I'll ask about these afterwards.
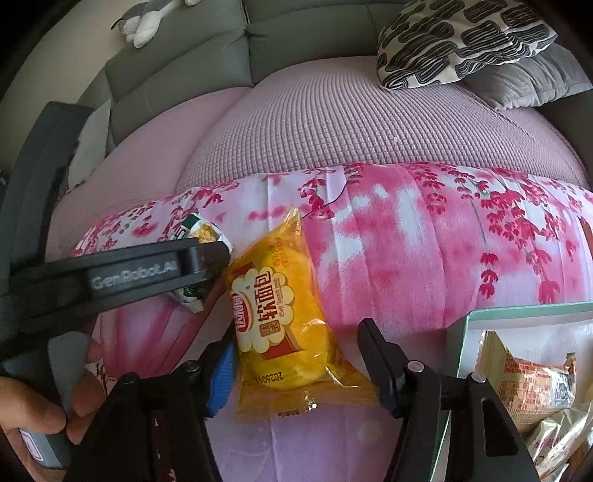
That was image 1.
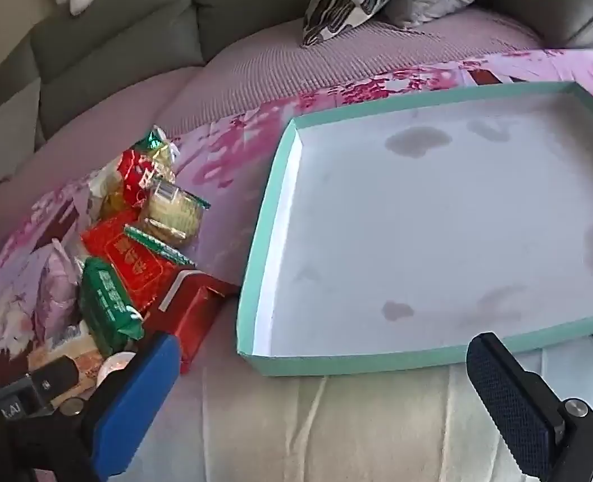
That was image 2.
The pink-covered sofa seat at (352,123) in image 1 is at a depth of 22 cm.
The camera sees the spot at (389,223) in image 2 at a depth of 23 cm.
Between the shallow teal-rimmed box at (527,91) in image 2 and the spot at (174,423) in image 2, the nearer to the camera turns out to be the spot at (174,423) in image 2.
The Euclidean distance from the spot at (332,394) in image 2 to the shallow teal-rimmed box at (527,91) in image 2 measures 31 cm.
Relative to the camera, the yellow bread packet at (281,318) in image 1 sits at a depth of 10 cm.
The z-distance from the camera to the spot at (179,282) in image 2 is 23 cm.
